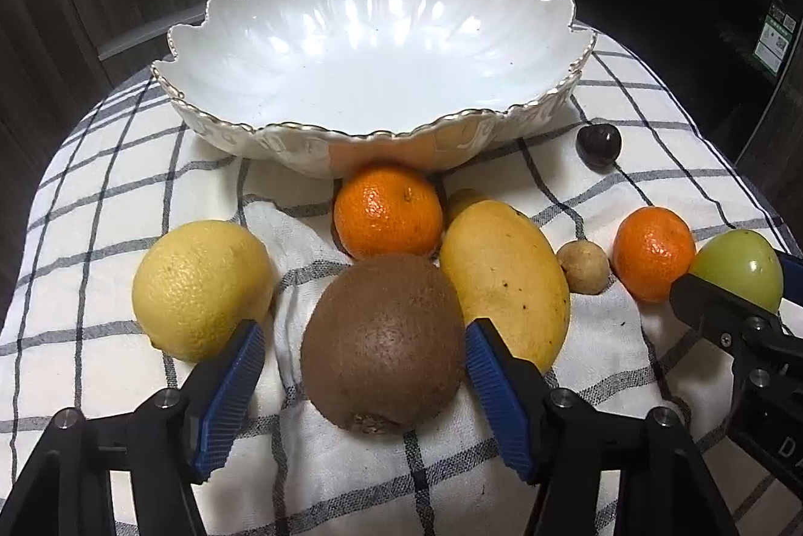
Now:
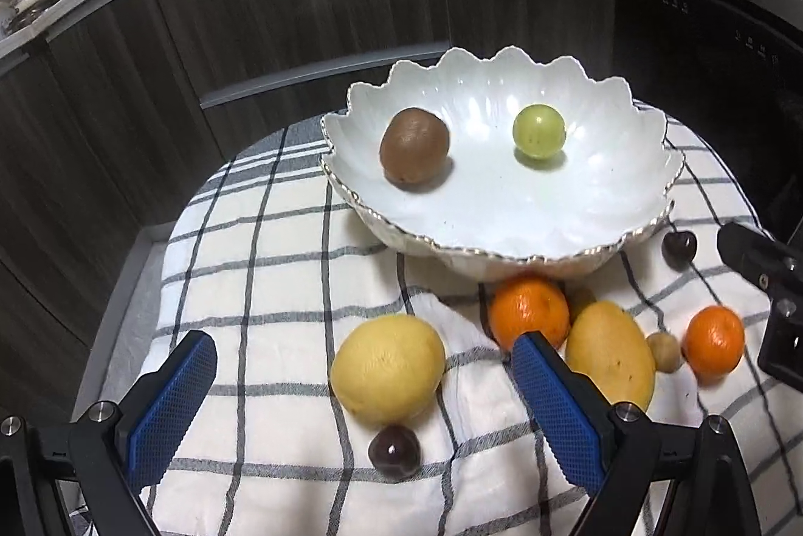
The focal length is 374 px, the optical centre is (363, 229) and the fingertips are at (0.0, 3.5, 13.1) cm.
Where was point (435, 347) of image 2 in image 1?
[247, 255]
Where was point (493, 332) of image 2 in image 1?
[341, 240]
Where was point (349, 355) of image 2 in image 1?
[142, 271]
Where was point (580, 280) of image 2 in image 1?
[460, 175]
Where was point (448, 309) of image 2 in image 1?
[287, 217]
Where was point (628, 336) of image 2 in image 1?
[526, 247]
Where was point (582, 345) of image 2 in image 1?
[456, 256]
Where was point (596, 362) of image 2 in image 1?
[474, 281]
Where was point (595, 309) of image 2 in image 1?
[480, 210]
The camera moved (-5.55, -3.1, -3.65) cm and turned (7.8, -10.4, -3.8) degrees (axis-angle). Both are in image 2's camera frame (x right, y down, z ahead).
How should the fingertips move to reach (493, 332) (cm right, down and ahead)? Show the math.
Same point in image 1: (341, 240)
Lens distortion: too large to triangulate
Estimated depth ≈ 19.1 cm
Right of the camera ≈ 7.2 cm
Down from the camera ≈ 5.6 cm
Offset = (right, down, depth) − fingertips = (7.2, 5.6, 19.1) − (0.0, 3.5, 13.1) = (7.2, 2.1, 6.0) cm
Would closing now pinch that exact spot? no
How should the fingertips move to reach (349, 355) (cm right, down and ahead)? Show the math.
Same point in image 1: (142, 271)
Lens distortion: too large to triangulate
Estimated depth ≈ 16.8 cm
Right of the camera ≈ -0.6 cm
Down from the camera ≈ 5.9 cm
Offset = (right, down, depth) − fingertips = (-0.6, 5.9, 16.8) − (0.0, 3.5, 13.1) = (-0.6, 2.4, 3.7) cm
Would closing now pinch that exact spot? no
